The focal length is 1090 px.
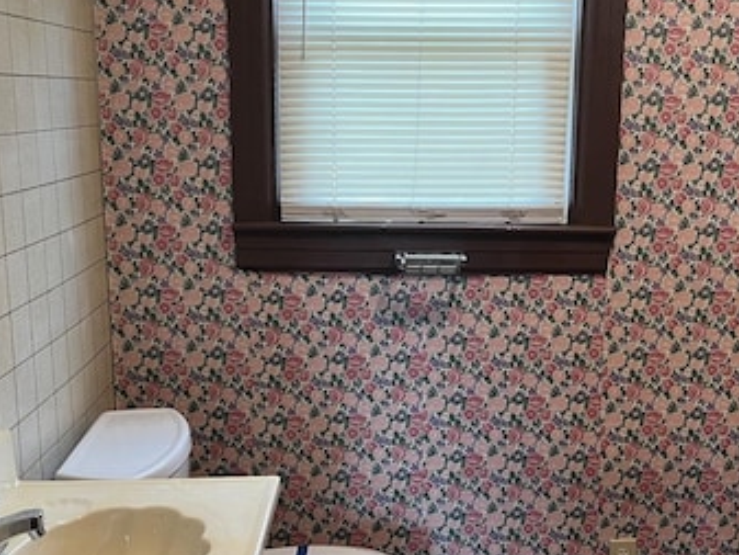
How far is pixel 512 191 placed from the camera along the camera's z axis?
267 centimetres

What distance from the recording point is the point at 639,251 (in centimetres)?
266

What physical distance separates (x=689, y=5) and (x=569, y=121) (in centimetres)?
38

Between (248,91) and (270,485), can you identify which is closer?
(270,485)

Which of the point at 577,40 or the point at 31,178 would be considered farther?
the point at 577,40

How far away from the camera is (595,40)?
2.58 m

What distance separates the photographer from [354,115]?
8.69 ft

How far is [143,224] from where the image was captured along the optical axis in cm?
269

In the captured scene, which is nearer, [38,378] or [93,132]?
[38,378]

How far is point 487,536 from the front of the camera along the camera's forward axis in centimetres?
278

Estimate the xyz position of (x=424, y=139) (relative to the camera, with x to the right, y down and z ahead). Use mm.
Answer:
(133, -331, 2647)

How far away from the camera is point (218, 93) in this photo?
8.66ft

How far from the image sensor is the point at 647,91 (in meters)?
2.61

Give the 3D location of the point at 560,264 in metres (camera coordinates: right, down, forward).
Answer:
(0.47, -0.03, 2.66)

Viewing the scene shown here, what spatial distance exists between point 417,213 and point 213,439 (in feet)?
2.52

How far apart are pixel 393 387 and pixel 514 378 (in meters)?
0.30

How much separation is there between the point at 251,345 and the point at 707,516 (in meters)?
1.25

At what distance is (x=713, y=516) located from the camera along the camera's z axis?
109 inches

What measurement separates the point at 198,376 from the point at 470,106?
942 mm

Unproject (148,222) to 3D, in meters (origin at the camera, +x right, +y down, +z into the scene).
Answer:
(-0.54, -0.13, 2.69)

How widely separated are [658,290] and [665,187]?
25 centimetres
